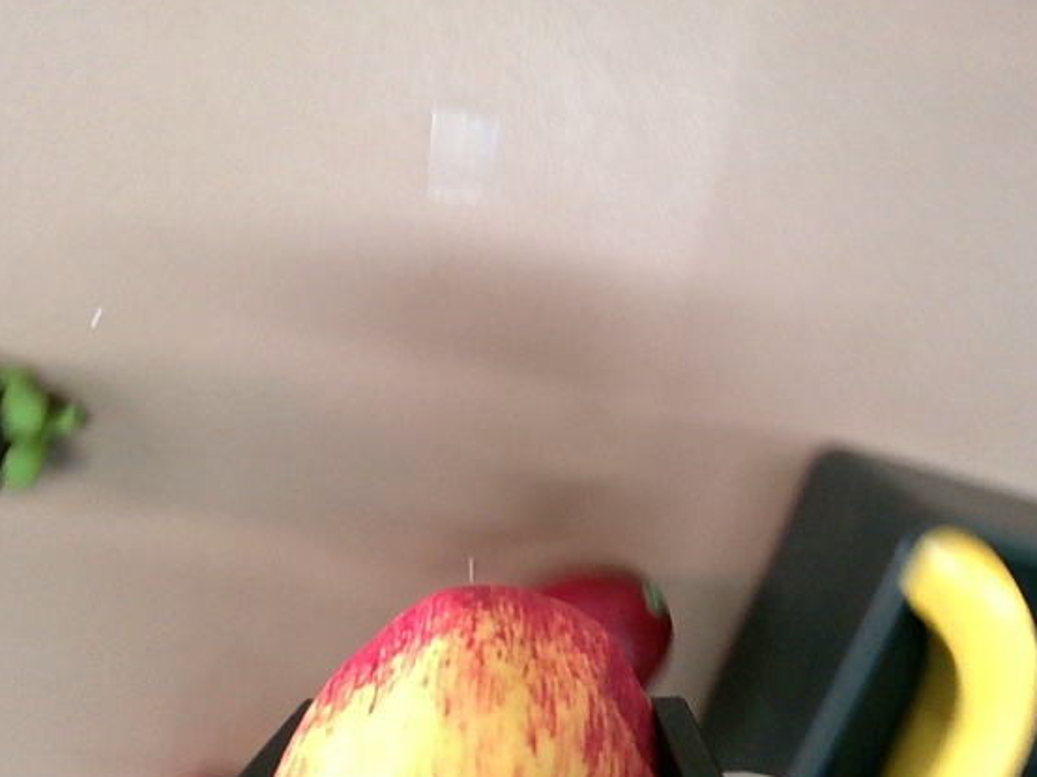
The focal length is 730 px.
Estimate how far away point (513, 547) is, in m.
0.312
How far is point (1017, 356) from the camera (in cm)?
28.4
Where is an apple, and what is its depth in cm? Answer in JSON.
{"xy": [470, 753], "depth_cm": 10.1}
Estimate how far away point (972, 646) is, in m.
0.245
